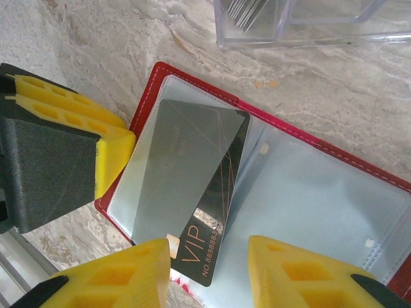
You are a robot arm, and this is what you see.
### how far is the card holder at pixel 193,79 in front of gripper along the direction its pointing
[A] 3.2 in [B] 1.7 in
[A]

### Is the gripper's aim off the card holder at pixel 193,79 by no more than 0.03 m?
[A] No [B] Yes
[A]

